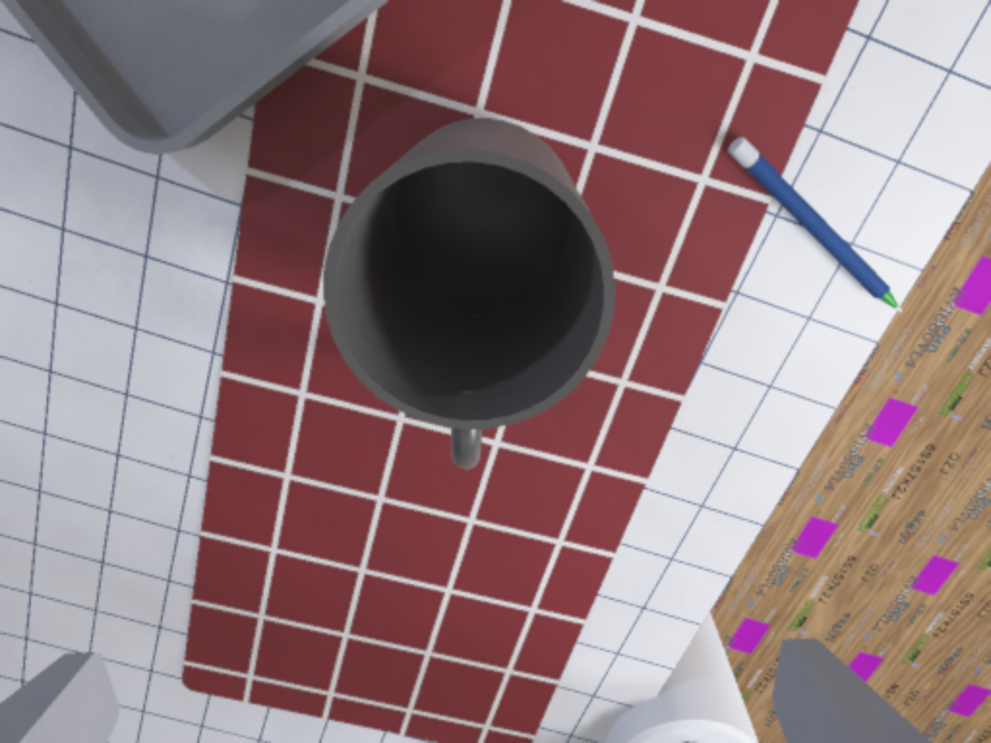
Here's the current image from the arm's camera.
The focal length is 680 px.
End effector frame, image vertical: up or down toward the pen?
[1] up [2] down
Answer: [1] up
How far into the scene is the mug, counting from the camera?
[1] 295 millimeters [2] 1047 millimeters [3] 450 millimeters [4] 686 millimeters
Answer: [1] 295 millimeters
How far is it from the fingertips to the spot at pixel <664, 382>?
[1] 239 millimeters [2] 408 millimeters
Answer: [1] 239 millimeters
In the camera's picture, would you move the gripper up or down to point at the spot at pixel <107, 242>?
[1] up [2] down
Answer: [1] up
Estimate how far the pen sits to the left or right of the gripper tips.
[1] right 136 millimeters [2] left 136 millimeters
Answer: [1] right 136 millimeters
